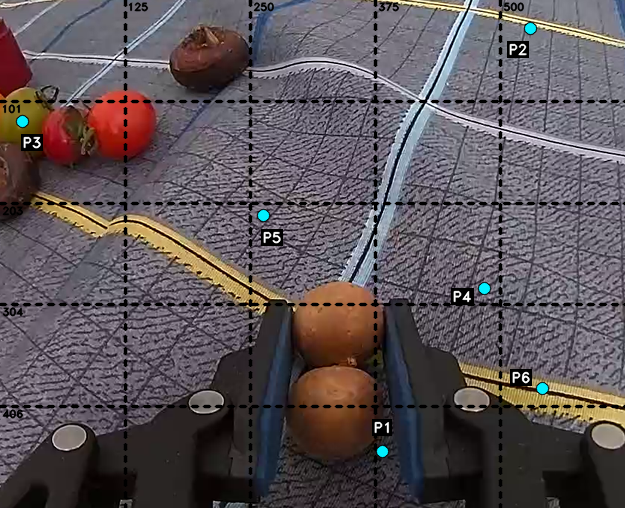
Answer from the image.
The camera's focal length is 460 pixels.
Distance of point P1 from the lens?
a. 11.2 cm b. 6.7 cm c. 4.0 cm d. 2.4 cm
a
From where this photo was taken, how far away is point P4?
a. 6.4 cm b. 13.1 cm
b
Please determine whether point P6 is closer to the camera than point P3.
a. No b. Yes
b
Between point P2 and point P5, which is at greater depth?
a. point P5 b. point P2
b
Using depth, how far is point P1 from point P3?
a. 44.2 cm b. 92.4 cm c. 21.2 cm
c
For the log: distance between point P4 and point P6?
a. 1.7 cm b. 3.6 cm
b
